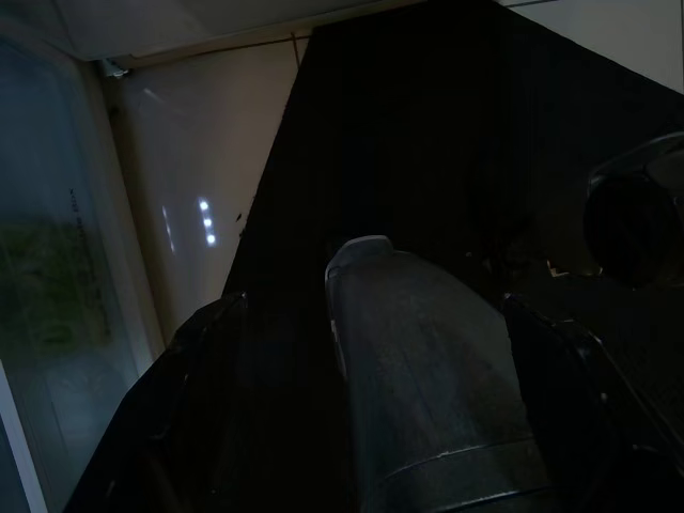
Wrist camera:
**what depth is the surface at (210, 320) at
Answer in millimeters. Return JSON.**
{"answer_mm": 88}

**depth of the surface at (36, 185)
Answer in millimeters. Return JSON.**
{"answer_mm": 425}

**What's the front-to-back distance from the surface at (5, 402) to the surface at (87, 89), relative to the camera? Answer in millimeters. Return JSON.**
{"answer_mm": 176}

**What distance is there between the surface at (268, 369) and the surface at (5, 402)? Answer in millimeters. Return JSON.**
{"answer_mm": 343}

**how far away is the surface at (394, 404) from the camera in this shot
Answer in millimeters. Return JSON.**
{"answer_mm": 120}

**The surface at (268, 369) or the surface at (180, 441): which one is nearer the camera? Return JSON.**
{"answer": "surface at (180, 441)"}

